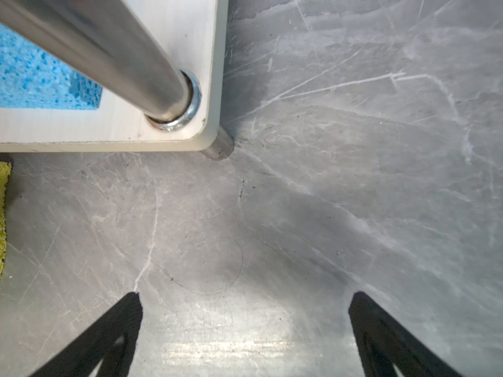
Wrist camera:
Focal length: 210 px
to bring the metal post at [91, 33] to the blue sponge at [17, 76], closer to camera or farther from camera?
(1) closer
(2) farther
2
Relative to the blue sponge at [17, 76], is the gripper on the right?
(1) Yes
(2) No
1
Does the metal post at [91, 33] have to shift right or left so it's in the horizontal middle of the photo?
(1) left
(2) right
2
